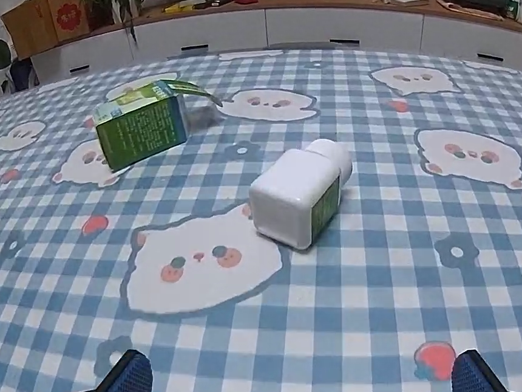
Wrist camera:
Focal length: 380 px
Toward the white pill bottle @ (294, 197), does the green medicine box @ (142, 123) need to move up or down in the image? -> down
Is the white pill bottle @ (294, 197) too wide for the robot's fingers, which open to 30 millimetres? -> yes
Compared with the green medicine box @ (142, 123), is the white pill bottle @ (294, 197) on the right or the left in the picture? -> right
